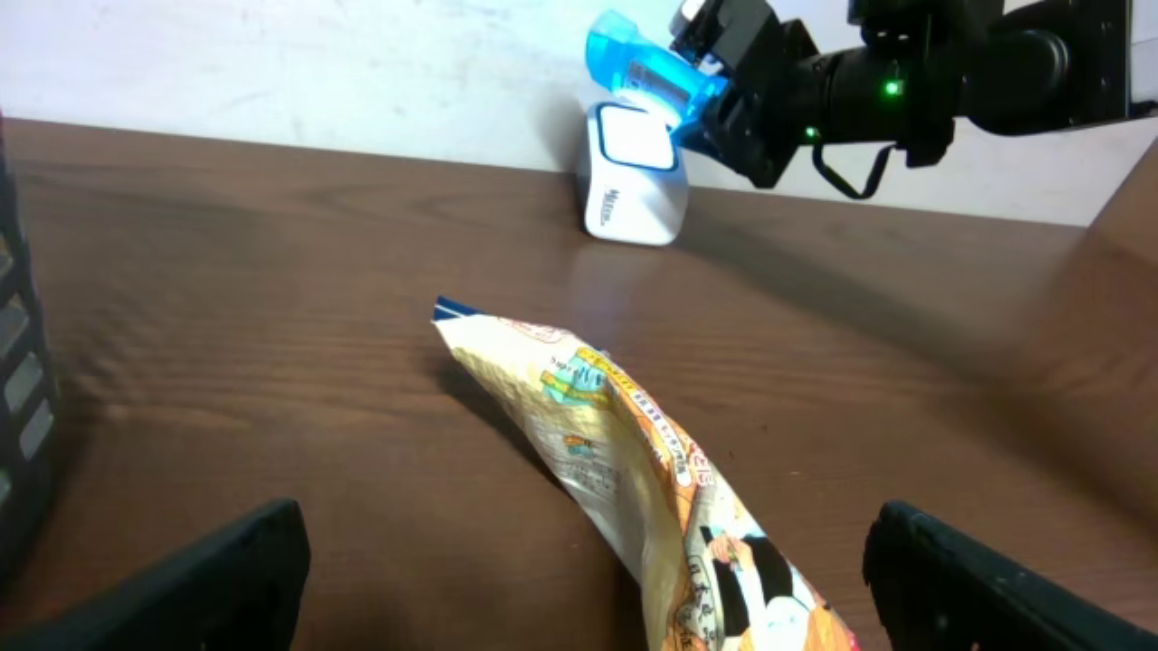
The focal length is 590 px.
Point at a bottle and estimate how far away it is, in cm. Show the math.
Location: (641, 71)
Edge pixels: (588, 36), (702, 106)
Size in the image = √((702 − 588)² + (106 − 36)²) = 134 px
Physical size ≈ 10.0 cm
Distance = focal length × physical size / size in the image = 590 × 10.0 / 134 = 44.0 cm
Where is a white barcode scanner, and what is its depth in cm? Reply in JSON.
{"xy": [634, 178], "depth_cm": 48.9}
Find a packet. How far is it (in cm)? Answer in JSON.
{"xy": [730, 597], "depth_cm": 16.5}
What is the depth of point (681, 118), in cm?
44.5
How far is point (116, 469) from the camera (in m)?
0.25
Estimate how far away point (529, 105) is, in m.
0.57
